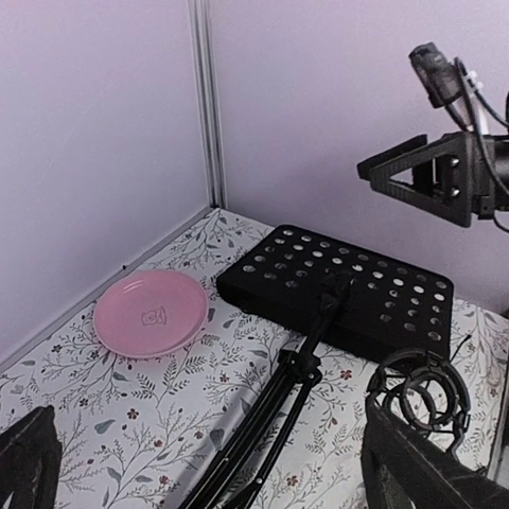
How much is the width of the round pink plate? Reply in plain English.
It measures about 19.2 centimetres.
